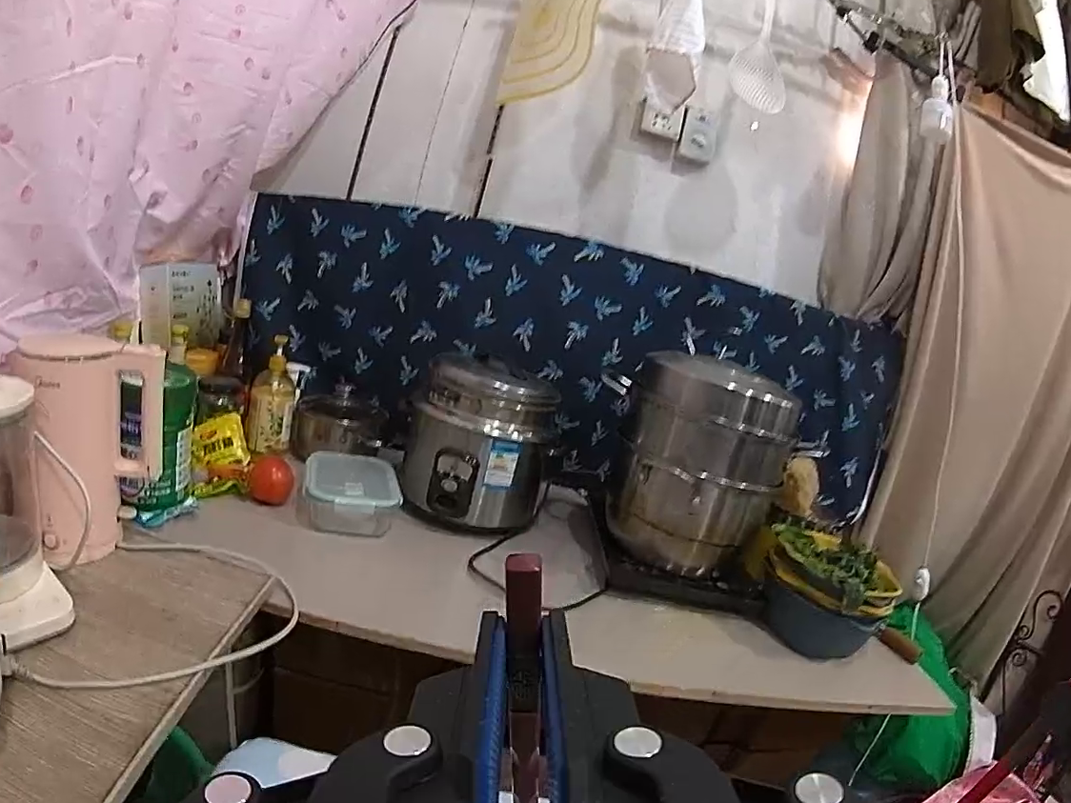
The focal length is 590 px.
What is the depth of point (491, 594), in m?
0.793
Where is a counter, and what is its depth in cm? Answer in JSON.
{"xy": [427, 581], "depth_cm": 79.0}
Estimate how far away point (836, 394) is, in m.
1.118
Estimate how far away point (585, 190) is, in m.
1.153
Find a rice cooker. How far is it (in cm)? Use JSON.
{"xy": [474, 452], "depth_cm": 90.3}
